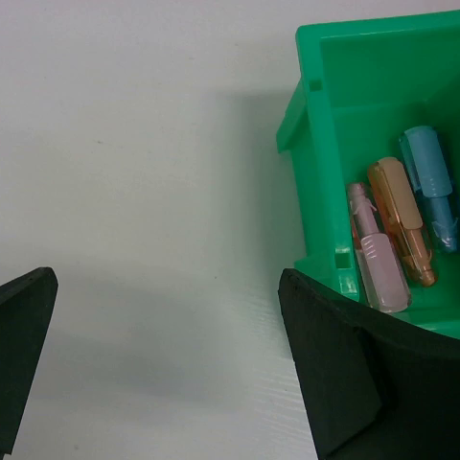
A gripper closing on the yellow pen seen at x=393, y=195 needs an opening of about 2.2 cm.
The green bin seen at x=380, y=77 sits 23.0 cm from the camera.
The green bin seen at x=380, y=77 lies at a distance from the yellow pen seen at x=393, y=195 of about 7.4 cm.
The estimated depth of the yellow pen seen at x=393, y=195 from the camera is 23.4 cm.
